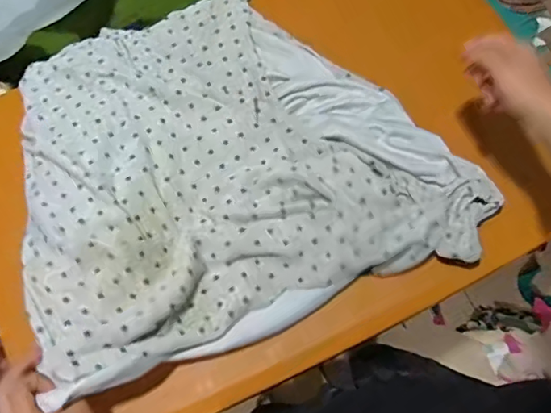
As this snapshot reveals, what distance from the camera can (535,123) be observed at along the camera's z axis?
18.33 inches

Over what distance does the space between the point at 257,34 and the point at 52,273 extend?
396 mm

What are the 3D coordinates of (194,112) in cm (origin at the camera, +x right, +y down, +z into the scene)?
(-10.0, -11.5, 64.1)

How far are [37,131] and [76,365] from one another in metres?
0.302

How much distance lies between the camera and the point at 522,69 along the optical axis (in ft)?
1.530

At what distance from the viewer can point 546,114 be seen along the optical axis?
0.457m

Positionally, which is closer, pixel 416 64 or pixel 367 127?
pixel 367 127

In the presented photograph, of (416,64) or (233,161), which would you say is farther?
(416,64)

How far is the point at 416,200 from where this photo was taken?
61.6 centimetres

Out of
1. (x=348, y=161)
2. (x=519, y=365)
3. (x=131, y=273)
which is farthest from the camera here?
(x=519, y=365)

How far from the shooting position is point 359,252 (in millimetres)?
578

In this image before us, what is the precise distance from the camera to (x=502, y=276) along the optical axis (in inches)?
52.36

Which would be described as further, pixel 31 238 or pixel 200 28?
pixel 200 28

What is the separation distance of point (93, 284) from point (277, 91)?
326 mm

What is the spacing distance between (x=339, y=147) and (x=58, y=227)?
1.073 feet

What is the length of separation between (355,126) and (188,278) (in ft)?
0.890

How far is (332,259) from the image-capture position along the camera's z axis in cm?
58.4

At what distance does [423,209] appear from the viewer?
59.5 cm

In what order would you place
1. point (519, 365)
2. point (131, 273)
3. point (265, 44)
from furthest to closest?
point (519, 365), point (265, 44), point (131, 273)

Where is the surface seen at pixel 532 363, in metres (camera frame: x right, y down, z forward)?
(0.615, 0.375, 1.297)

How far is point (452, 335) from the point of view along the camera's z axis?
51.95 inches

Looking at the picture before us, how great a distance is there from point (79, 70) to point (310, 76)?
0.296 metres

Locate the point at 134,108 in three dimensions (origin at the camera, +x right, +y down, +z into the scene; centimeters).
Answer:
(-17.2, -11.9, 63.6)
